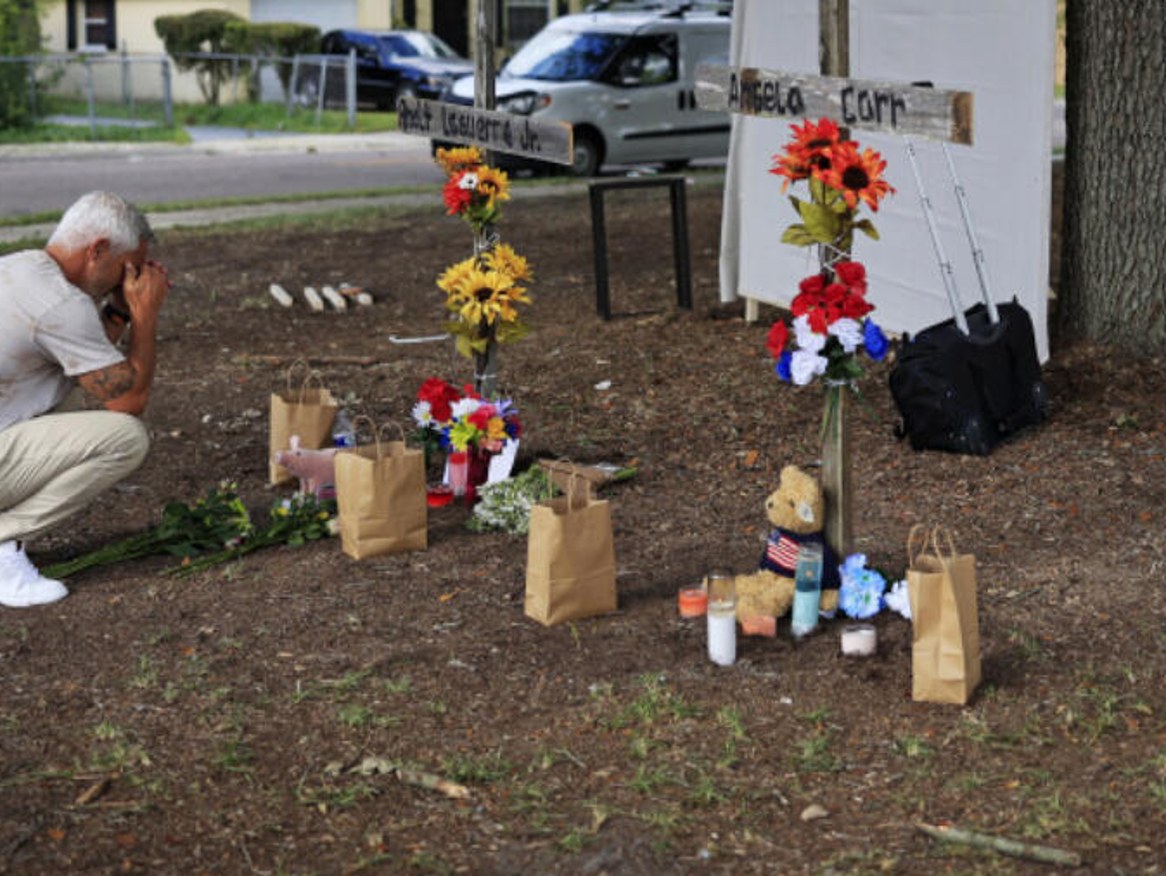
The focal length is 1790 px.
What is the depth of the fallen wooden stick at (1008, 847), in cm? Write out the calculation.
Edge pixels: (915, 827), (1081, 860)
Real size ~ 34.7 cm
Size in the image = sqrt((1081 - 915)**2 + (860 - 827)**2) = 169 px
Distance from the camera = focal length * real size / size in the image = 1790 * 34.7 / 169 = 367.5 cm
